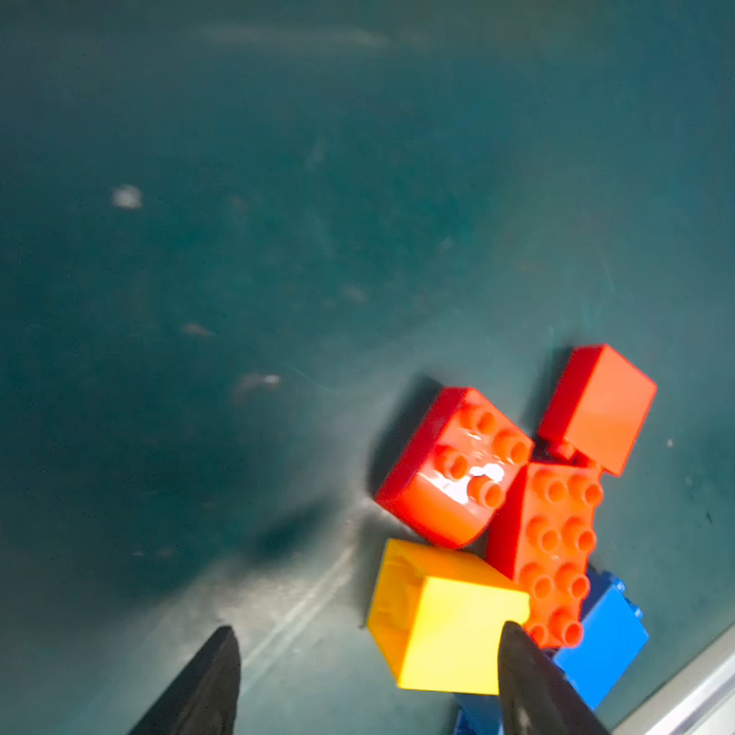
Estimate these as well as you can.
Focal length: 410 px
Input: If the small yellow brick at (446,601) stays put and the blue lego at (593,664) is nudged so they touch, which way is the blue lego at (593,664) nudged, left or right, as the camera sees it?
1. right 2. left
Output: 2.
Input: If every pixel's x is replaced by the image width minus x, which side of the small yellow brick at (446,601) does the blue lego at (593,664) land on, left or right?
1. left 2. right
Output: 1.
